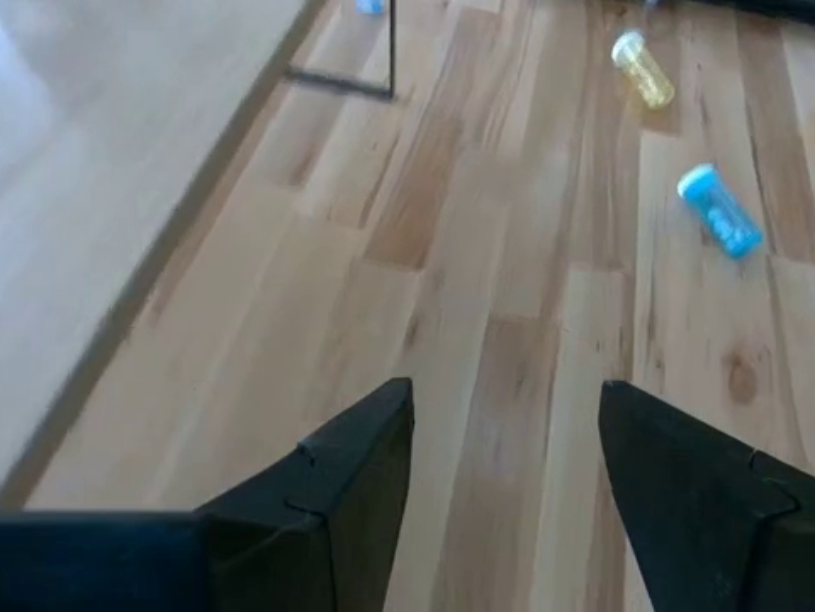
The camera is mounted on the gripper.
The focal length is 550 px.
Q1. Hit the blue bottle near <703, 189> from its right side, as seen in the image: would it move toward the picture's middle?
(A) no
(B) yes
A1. B

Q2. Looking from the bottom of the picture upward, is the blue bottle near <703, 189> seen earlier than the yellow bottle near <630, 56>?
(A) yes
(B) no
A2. A

